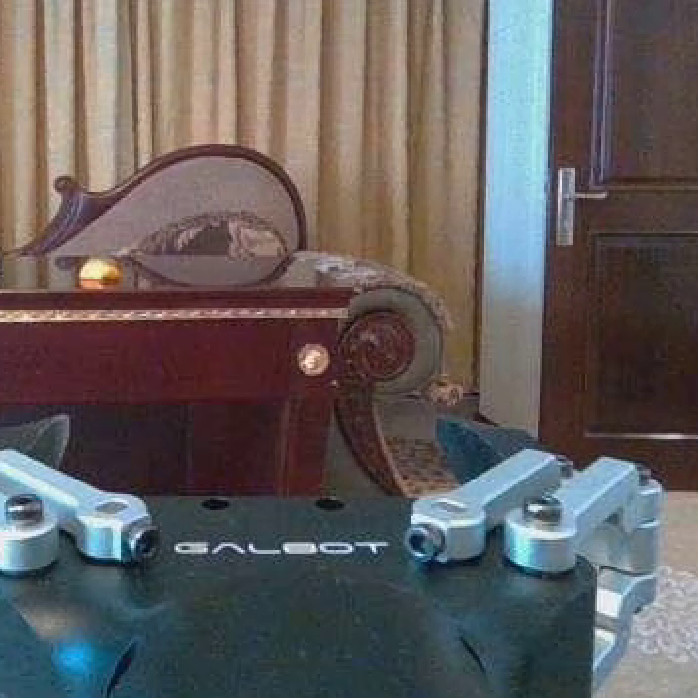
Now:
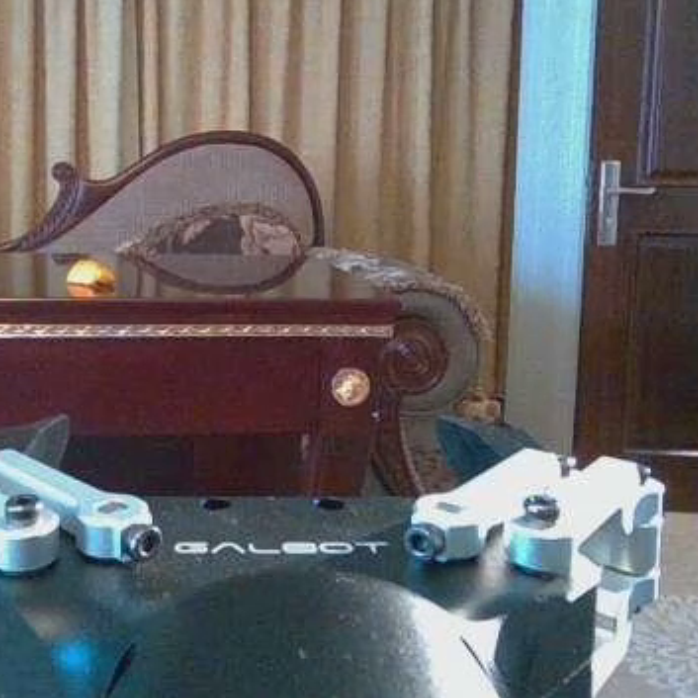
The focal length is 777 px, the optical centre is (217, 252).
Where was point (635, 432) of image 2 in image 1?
[594, 417]
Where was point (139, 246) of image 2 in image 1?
[136, 251]
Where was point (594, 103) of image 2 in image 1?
[551, 116]
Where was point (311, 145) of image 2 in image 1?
[295, 157]
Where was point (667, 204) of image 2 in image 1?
[619, 207]
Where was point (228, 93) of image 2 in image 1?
[217, 110]
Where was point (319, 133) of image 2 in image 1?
[302, 145]
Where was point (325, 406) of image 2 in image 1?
[293, 376]
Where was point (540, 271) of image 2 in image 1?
[508, 272]
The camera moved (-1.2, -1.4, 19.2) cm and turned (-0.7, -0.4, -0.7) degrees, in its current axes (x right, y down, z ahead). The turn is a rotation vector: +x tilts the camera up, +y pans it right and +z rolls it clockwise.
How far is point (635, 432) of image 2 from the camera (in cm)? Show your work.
Match in image 1: (594, 417)
Lens distortion: small
Without the rotation = (594, 417) rotated by (0.7, 0.4, 0.7) degrees = (598, 412)
Shift in x = 598 - 635 = -37 px
Pixels from centre = 598 - 217 = 381 px
Depth = (focal length · move right - pixels from centre · move ahead) / shift = (777 · (-1.2) - 381 · 19.2) / (-37) = (-932.4 - 7315.2) / (-37) = -8247.6 / (-37) = 222.9 cm
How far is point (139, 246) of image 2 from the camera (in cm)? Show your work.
Match in image 1: (136, 251)
Lens distortion: small
Without the rotation = (136, 251) rotated by (0.7, 0.4, 0.7) degrees = (142, 241)
Shift in y = 241 - 246 = -5 px, too small to triangulate
Estimated depth ≈ 218.9 cm
